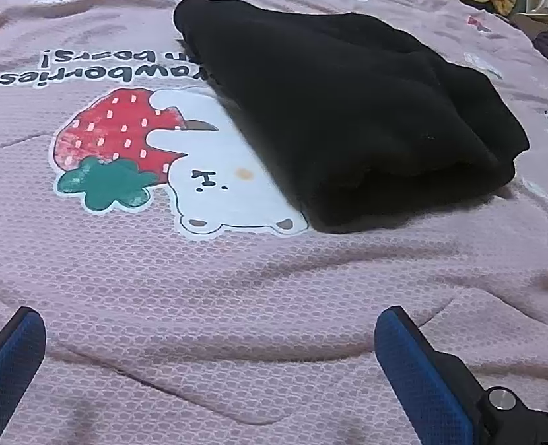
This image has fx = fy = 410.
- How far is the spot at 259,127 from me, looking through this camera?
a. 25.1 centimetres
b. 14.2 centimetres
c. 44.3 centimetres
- a
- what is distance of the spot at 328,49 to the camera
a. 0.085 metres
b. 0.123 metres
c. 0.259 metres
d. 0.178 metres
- c
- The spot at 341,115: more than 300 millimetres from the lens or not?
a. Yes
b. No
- b
